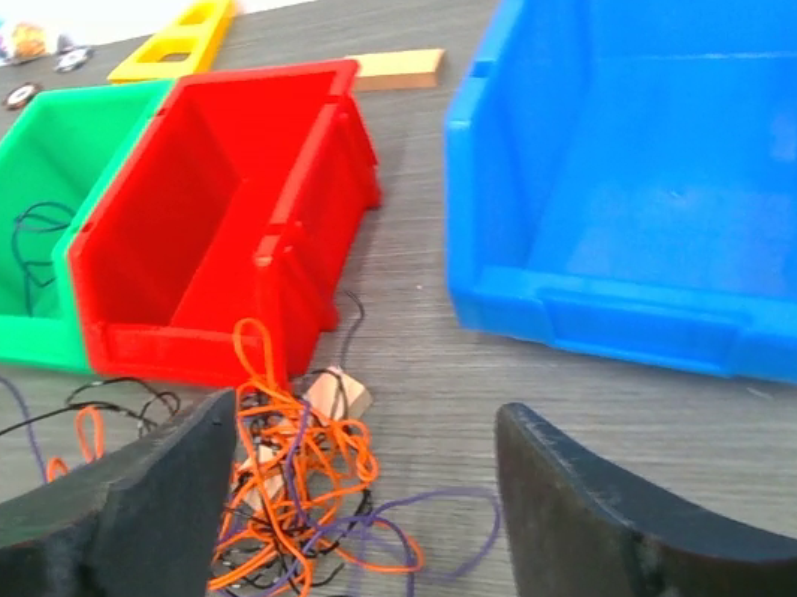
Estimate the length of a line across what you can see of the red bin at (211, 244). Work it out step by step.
True size: about 15.6 cm
Edges: (72, 243), (363, 215)
Size in pixels = sqrt((363 - 72)^2 + (243 - 215)^2) = 292 px
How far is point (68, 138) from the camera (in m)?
0.44
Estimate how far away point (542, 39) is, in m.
0.30
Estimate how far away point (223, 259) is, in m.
0.40
